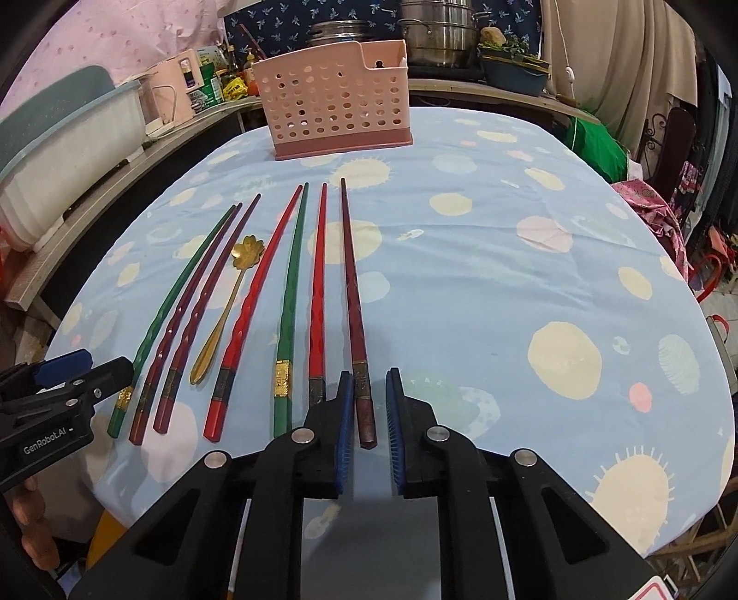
please estimate depth for the spot at pixel (320, 396)
A. 8.2 cm
B. 12.6 cm
B
please estimate depth for the spot at pixel (164, 110)
A. 147.9 cm
B. 30.0 cm
C. 51.1 cm
D. 86.9 cm
C
please estimate depth for the spot at pixel (154, 447)
A. 2.6 cm
B. 5.4 cm
C. 11.1 cm
C
please estimate depth for the spot at pixel (150, 256)
A. 23.1 cm
B. 10.6 cm
A
please estimate depth for the spot at pixel (544, 302)
A. 14.7 cm
B. 8.9 cm
C. 24.3 cm
A
please estimate depth for the spot at pixel (411, 201)
A. 12.6 cm
B. 22.4 cm
B
Find the depth of the spot at pixel (385, 266).
A. 71.4 cm
B. 142.7 cm
C. 35.7 cm
D. 17.9 cm
D
How far are the spot at pixel (164, 110) and the spot at pixel (544, 302) from each other?
A. 201.5 cm
B. 98.6 cm
B
